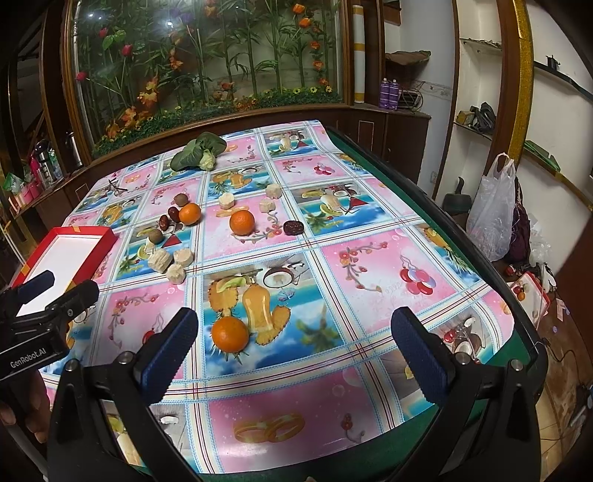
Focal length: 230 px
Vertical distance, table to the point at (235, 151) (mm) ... 23
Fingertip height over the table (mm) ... 66
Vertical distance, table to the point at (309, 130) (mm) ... 43
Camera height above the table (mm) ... 177
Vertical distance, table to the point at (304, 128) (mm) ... 48
